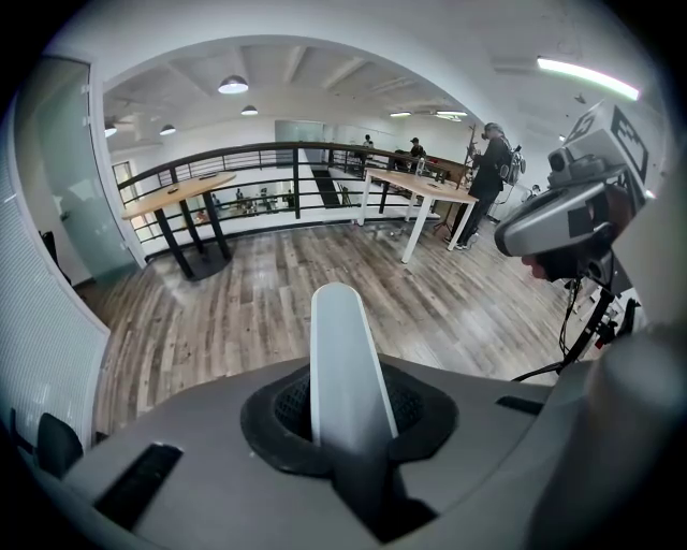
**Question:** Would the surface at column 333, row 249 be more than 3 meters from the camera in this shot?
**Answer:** No.

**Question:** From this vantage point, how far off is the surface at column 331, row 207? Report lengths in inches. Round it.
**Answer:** Roughly 96 inches.

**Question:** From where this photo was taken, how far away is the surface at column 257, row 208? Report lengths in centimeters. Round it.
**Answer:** Roughly 207 centimeters.

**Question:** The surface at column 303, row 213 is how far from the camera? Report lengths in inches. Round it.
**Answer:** Roughly 82 inches.

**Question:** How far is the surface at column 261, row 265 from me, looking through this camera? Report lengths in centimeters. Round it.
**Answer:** Roughly 136 centimeters.

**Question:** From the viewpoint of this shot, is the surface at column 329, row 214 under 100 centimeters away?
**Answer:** No.

